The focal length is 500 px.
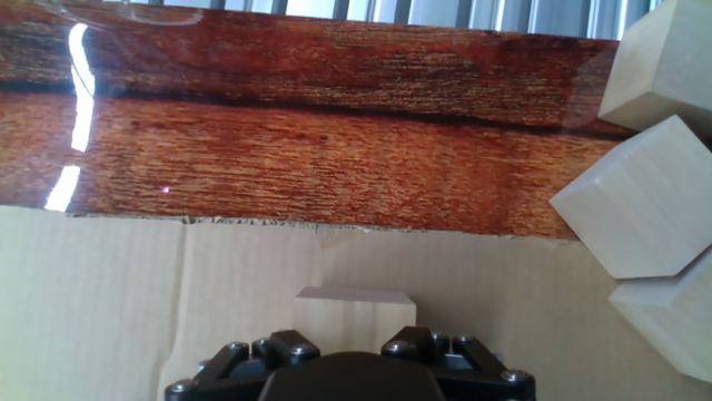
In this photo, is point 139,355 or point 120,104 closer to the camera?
point 139,355

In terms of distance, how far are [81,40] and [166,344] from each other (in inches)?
7.90

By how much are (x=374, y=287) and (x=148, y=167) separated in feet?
0.528

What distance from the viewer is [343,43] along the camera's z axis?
1.072ft

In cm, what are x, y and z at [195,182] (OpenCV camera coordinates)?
(-10.4, -0.9, 31.8)

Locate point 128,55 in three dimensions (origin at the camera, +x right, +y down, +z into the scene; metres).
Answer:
(-0.149, -0.091, 0.325)

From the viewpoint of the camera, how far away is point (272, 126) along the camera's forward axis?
322mm

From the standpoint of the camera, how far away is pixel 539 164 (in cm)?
32.1

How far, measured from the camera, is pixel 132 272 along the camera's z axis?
12.10 inches

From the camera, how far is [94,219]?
0.310 meters

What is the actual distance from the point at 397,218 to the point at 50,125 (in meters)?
0.228

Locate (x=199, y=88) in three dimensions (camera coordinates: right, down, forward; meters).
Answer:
(-0.103, -0.069, 0.323)

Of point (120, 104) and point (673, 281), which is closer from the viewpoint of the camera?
point (673, 281)

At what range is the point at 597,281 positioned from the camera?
1.016 ft

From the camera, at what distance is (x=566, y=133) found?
1.059 ft

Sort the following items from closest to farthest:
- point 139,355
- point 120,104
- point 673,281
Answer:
point 673,281
point 139,355
point 120,104

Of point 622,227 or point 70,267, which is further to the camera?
point 70,267

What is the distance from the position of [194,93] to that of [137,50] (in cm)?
4.6

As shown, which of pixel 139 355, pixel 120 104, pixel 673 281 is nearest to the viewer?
pixel 673 281

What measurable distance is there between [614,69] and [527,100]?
5.7 centimetres

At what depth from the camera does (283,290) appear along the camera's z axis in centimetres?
30.7

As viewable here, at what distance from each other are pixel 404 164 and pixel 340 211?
5.0 cm

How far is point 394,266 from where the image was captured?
310mm
